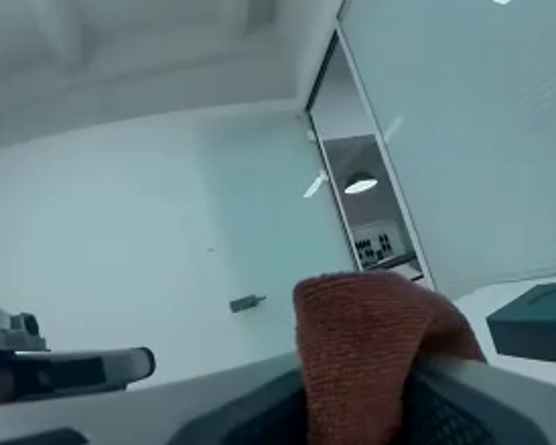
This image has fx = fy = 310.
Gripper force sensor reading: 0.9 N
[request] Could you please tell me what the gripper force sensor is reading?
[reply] The gripper force sensor is reading 0.9 N.
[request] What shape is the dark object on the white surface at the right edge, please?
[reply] It looks box-shaped, with flat sides and straight edges.
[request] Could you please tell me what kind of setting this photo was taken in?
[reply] It was taken indoors, in a room with pale walls and glass panels.
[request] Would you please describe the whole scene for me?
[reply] The tilted view shows a reddish-brown fabric item at the gripper, in front of a pale wall and large glass panels. A dark box-like object sits on a white surface at the right, and some dark equipment is at the lower left. Through a gap near the glass, a lit hanging lamp can be seen in the space beyond.
[request] please estimate depth for pixel (380, 98)
Use a full sentence.
[reply] Measured from the camera, pixel (380, 98) is 4.4 ft away.
[request] Compared to pixel (394, 372), how much farther from the lens is pixel (179, 299)? Use a full sentence.
[reply] Behind pixel (394, 372), at a greater camera distance, sits pixel (179, 299), by 6.5 ft.
